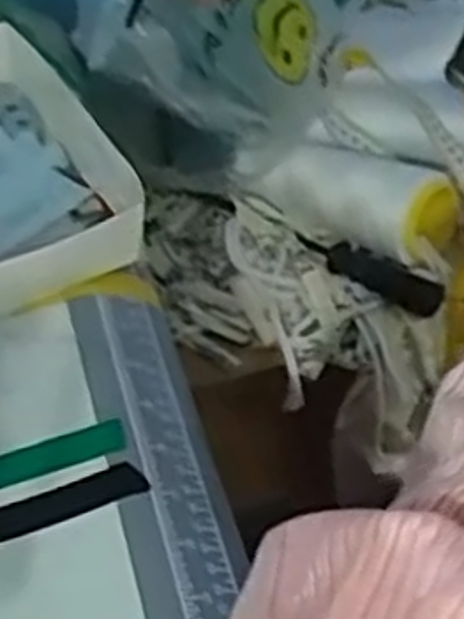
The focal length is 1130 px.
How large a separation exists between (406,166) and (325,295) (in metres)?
0.11

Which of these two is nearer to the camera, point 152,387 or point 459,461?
point 459,461

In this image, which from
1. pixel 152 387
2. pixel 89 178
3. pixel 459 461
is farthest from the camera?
pixel 89 178

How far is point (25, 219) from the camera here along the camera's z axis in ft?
1.77

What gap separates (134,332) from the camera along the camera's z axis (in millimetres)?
512

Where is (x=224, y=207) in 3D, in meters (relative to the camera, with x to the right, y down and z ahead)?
(-0.005, -0.073, 0.821)

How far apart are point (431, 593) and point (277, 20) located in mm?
506

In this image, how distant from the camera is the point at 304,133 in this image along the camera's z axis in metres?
0.80

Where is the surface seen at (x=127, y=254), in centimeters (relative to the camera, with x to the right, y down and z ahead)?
(-4.7, -2.5, 52.4)

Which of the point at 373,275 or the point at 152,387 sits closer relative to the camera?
the point at 152,387

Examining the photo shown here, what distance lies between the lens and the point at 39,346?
493 millimetres

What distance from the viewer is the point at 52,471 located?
444 millimetres

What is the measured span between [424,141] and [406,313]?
15.2 centimetres

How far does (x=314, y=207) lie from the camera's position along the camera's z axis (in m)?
0.81

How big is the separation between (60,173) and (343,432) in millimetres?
297

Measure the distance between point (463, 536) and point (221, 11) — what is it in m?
0.48

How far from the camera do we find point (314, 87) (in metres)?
0.79

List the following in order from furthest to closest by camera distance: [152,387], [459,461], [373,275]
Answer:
[373,275] > [152,387] > [459,461]

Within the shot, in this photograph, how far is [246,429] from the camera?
0.75m

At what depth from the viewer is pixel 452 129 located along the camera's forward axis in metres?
0.83

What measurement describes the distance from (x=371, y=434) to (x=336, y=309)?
0.10 meters

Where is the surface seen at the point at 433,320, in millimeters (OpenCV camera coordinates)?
(131, 7, 728)

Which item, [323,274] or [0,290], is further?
[323,274]
